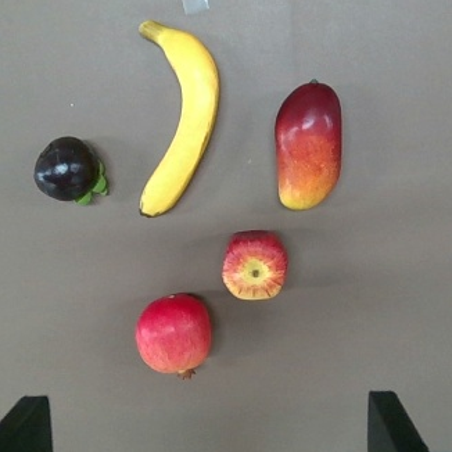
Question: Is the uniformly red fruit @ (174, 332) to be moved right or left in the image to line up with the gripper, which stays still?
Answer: right

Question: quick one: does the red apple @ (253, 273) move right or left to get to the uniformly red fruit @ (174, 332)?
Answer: left

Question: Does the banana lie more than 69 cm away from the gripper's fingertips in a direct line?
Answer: No.

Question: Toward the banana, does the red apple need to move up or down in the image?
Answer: up

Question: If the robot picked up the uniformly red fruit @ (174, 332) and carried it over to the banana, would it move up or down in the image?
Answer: up

